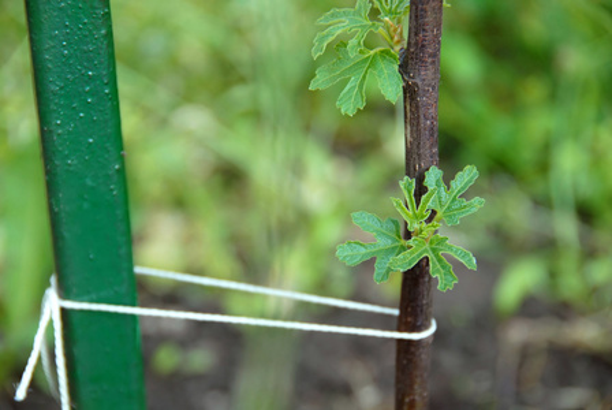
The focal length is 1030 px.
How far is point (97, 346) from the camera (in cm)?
64.1
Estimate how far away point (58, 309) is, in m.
0.63
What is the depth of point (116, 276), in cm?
62.8
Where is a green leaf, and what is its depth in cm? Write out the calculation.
Position in the image: (359, 75)
Edge pixels: (310, 82), (398, 71)
Span in the image = √((398 − 310)² + (82 − 71)²) = 89 px
Physical span ≈ 4.4 cm
Depth = focal length × physical span / span in the image = 1030 × 4.4 / 89 = 50.9 cm
